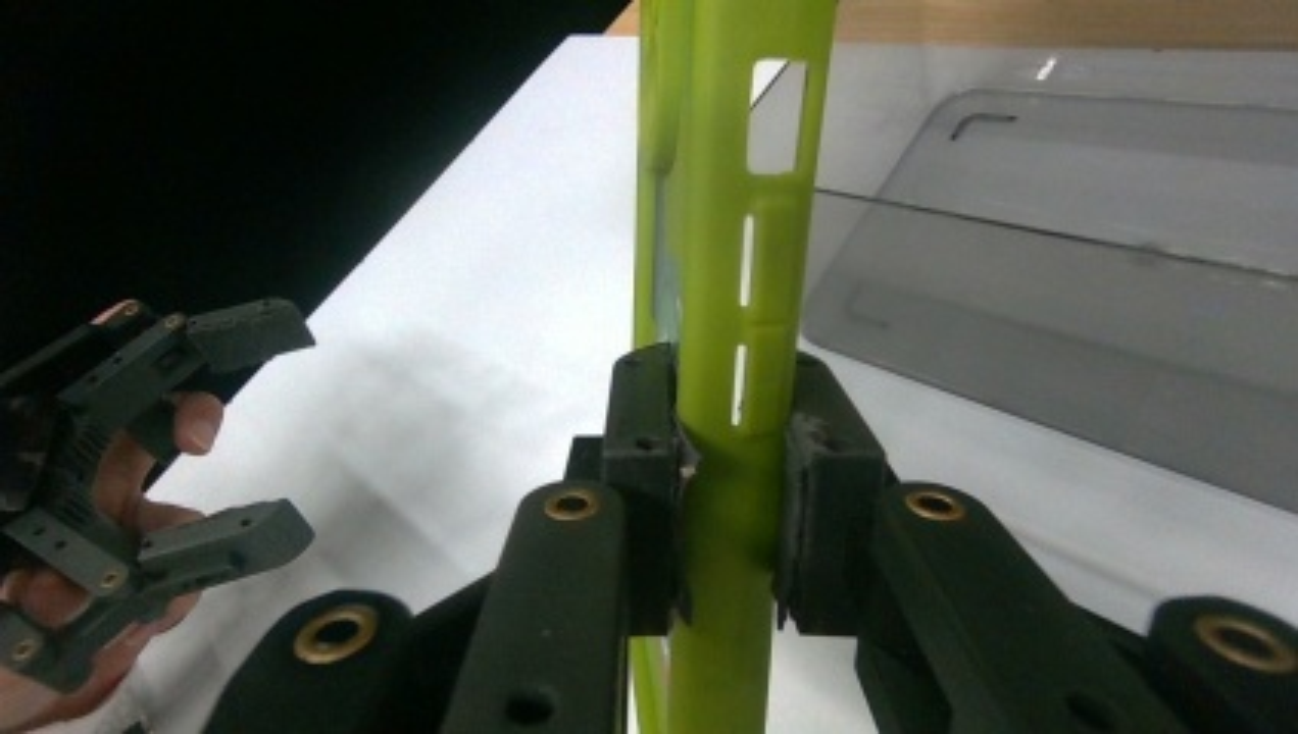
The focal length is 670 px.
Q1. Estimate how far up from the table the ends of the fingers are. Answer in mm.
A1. The drop is 147 millimeters.

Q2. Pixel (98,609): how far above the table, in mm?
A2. It's 123 millimeters up.

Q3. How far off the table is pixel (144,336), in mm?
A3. Its height is 131 millimeters.

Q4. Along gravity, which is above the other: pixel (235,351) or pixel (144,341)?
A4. It's pixel (144,341).

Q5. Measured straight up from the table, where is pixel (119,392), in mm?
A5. It's 129 millimeters up.

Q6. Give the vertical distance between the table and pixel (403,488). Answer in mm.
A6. It's 0 millimeters up.

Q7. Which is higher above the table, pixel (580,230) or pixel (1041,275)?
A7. It's pixel (1041,275).

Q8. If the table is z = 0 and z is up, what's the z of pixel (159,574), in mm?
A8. Its height is 120 millimeters.

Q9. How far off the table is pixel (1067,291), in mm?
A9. It's 82 millimeters up.

